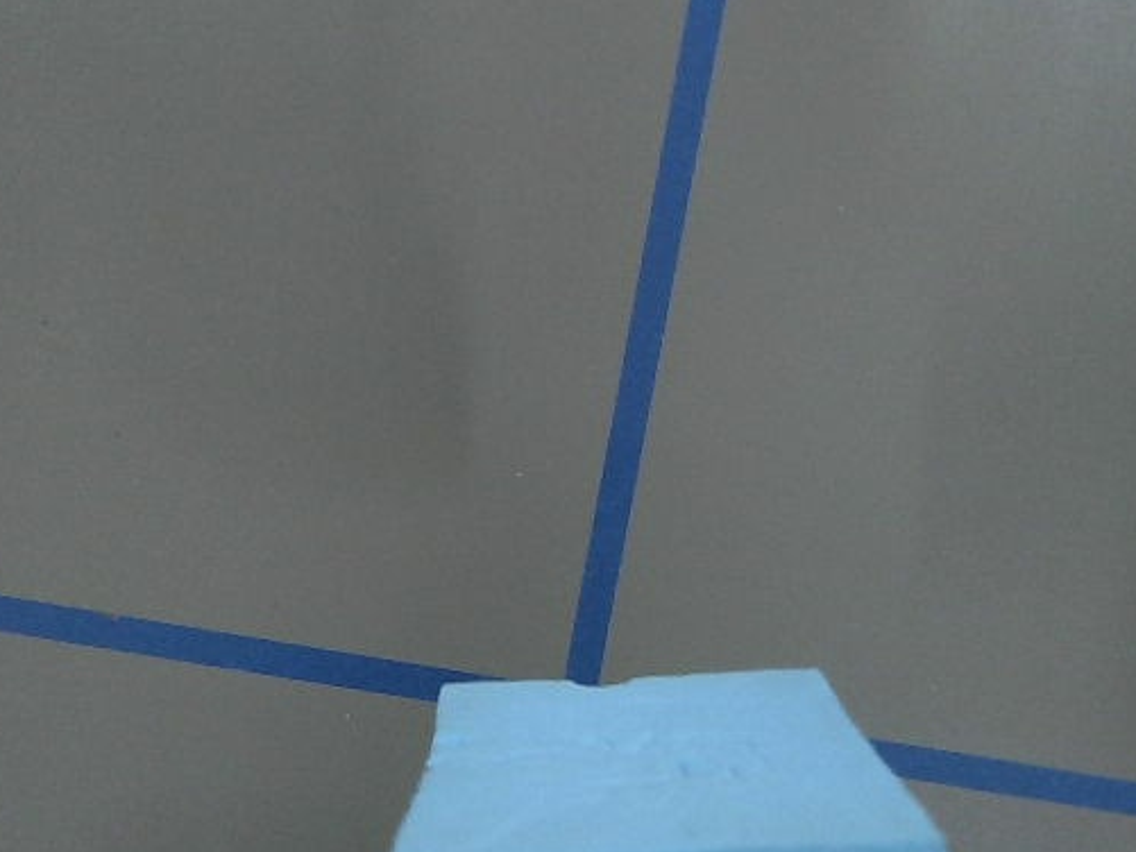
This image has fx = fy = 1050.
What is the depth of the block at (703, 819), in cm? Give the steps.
Real size: about 6.1 cm
Endpoints: (404, 819), (928, 819)
Size in the image = 928 - 404 = 524 px
Depth = focal length * real size / size in the image = 1050 * 6.1 / 524 = 12.2 cm
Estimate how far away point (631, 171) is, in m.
0.296
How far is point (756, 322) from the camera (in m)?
0.300
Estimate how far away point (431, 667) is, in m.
0.299
